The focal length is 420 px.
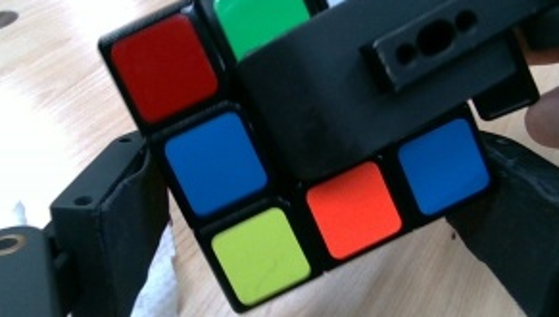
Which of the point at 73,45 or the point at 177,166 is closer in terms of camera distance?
the point at 177,166

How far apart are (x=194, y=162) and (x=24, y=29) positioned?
38.1cm

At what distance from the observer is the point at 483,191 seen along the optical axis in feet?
0.26

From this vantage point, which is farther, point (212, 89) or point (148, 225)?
point (148, 225)

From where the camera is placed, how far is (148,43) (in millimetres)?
66

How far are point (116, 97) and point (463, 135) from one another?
0.25 m

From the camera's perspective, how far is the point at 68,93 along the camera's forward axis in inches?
11.09

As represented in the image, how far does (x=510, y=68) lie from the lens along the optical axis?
6.5cm

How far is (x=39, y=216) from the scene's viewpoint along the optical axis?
0.20m

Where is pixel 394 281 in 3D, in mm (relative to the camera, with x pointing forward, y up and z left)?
(169, -49, -46)

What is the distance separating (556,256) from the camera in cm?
7.0

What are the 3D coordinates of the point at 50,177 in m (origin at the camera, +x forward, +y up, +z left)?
(0.221, -0.010, 0.124)

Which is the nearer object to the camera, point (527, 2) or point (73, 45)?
point (527, 2)

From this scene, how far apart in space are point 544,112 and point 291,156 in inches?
3.85

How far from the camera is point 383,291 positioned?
0.17 meters

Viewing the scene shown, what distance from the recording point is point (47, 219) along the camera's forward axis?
19.9 centimetres

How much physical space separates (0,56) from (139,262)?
32.9 centimetres

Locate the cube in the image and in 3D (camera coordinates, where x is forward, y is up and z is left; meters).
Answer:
[292,120], at (0.066, 0.006, -0.002)
